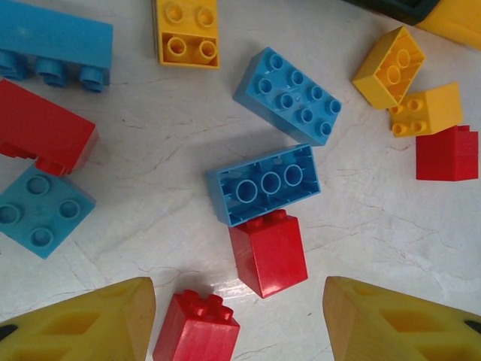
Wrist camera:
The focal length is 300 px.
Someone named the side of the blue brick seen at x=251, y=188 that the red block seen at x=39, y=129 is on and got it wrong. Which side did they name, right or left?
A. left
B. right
B
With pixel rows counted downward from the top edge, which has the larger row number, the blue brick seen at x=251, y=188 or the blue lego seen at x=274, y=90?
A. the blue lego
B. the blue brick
B
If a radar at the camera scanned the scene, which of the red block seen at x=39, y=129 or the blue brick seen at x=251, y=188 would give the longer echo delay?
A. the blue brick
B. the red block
A
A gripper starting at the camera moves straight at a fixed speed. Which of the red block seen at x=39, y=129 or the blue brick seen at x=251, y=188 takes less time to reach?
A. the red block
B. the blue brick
A
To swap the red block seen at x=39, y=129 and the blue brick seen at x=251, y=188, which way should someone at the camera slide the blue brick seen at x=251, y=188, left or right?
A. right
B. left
B
